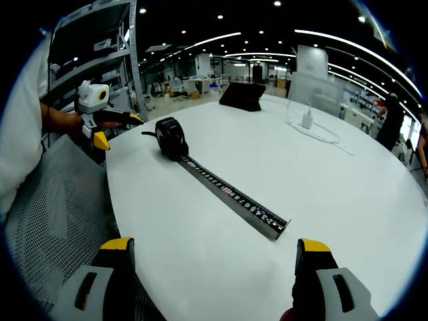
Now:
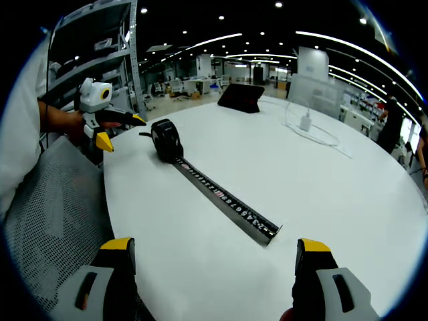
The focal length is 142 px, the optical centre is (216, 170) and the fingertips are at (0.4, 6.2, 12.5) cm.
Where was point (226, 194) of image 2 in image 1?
[234, 190]
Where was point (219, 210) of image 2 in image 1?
[227, 206]
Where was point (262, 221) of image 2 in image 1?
[270, 216]
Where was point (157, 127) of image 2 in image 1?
[161, 125]
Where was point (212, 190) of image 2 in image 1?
[220, 187]
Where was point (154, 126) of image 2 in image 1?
[158, 124]
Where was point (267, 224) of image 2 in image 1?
[276, 219]
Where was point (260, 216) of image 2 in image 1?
[268, 211]
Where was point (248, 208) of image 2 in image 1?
[256, 204]
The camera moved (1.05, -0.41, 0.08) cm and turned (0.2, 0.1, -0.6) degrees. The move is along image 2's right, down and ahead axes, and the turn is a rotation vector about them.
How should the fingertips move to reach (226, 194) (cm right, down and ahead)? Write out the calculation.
In image 1: (234, 190)
Lens distortion: small
Corrected for the turn = (234, 190) rotated by (-0.2, -0.1, 0.6) degrees = (234, 191)
Parallax in x = 234 - 226 = 8 px, too small to triangulate
Estimated depth ≈ 20.7 cm
Right of the camera = (x - centre x) * depth / focal length = (226 - 216) * 20.7 / 142 = 1.5 cm
Down from the camera = (y - centre y) * depth / focal length = (194 - 170) * 20.7 / 142 = 3.5 cm
From the fingertips = (right, down, depth) - fingertips = (1.5, 3.5, 20.7) - (0.4, 6.2, 12.5) = (1.1, -2.7, 8.2) cm
If I closed now, would that point be between the fingertips? no
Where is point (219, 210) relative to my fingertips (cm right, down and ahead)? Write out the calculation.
In image 1: (227, 206)
Lens distortion: small
Corrected for the turn = (227, 206) rotated by (-0.2, -0.1, 0.6) degrees = (226, 207)
Parallax in x = 226 - 219 = 7 px, too small to triangulate
Estimated depth ≈ 19.5 cm
Right of the camera ≈ 0.4 cm
Down from the camera ≈ 5.7 cm
From the fingertips = (right, down, depth) - fingertips = (0.4, 5.7, 19.5) - (0.4, 6.2, 12.5) = (0.0, -0.5, 7.0) cm
If I closed now, would that point be between the fingertips? no
